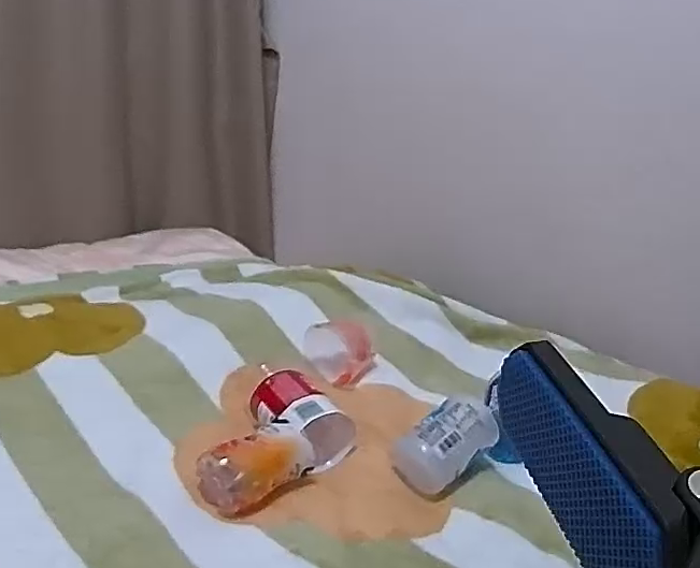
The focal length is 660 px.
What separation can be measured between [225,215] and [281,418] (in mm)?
906

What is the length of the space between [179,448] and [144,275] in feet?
1.644

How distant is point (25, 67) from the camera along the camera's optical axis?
1.070 m

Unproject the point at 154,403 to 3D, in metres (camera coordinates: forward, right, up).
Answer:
(0.629, -0.187, -0.122)

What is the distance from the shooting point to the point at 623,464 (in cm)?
8.6

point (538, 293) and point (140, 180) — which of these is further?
point (140, 180)

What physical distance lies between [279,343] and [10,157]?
0.710 metres

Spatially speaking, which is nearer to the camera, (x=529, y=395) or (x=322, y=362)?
(x=529, y=395)

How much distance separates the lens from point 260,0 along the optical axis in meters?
1.318

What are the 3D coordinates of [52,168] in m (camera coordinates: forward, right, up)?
(1.158, -0.564, 0.212)

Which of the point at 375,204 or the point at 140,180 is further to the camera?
the point at 140,180

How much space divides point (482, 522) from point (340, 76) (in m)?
0.924

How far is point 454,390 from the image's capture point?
2.334 feet

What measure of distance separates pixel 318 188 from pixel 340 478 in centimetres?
83.3

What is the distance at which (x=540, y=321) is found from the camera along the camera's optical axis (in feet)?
3.267

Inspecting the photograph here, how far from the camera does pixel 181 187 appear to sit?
134.9 cm

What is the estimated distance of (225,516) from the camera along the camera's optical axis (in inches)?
19.73

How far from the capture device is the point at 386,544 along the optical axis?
18.63 inches

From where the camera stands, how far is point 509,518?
1.654 ft

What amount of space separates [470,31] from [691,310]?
21.43 inches

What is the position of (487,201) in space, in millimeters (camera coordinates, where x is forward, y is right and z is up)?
(1031, 219, 124)

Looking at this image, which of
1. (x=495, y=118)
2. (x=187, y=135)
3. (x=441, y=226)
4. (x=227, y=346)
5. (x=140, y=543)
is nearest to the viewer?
(x=140, y=543)

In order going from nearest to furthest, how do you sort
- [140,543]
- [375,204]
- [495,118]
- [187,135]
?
[140,543] → [495,118] → [375,204] → [187,135]
